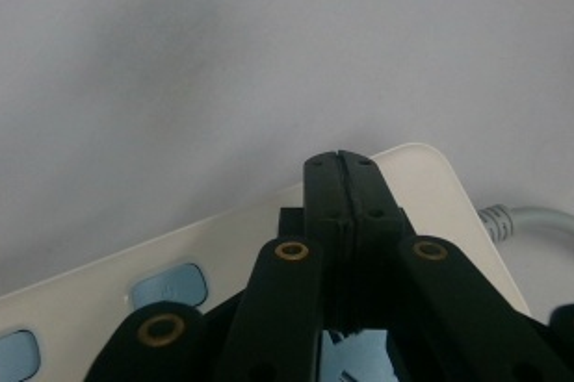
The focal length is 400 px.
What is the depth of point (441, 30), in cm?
18.3
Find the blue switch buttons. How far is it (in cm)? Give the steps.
Location: (169, 286)
Opposite edges: (132, 286), (206, 284)
Apparent size = √((206 - 132)² + (286 - 284)²) = 74 px
Actual size ≈ 1.9 cm
Distance from the camera = focal length · actual size / apparent size = 400 · 1.9 / 74 = 10.3 cm
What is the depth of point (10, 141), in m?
0.14
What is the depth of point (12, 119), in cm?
14.3
